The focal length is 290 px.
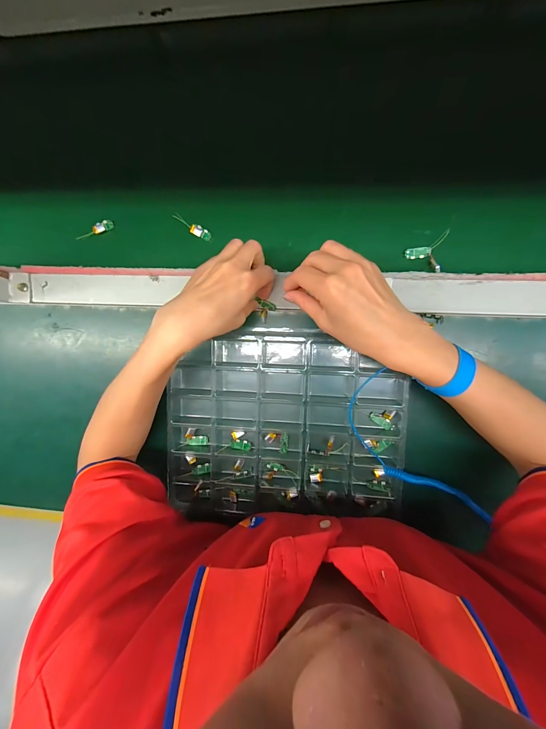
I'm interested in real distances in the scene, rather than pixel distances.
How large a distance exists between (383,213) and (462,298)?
15.9 cm

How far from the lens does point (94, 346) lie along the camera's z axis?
38.8 cm

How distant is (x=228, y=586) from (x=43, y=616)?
141 millimetres

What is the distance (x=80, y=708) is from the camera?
0.160 m

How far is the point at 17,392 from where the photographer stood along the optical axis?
1.358ft

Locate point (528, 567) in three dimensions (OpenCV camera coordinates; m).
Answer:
(0.198, 0.157, 0.222)

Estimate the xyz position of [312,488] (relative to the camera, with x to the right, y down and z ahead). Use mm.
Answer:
(51, 160, 369)

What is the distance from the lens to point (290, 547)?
0.741ft

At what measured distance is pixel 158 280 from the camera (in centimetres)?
37.2

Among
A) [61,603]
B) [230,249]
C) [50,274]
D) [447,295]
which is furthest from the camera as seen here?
[50,274]

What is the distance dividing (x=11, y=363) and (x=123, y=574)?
0.355 m

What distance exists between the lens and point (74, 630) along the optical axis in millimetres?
191

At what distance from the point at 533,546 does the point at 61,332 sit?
0.556 meters

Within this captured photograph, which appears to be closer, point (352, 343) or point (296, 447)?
point (352, 343)

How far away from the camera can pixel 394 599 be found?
0.194m

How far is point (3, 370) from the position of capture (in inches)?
16.26

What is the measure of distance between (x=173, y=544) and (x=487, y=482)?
34.5cm

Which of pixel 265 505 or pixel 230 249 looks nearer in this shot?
pixel 230 249

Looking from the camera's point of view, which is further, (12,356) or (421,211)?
(12,356)

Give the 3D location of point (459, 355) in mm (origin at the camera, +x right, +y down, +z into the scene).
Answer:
(167, -8, 256)

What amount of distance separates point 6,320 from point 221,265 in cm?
34.2

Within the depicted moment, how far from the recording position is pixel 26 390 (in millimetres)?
411

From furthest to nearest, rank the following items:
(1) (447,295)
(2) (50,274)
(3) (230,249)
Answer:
1. (2) (50,274)
2. (1) (447,295)
3. (3) (230,249)
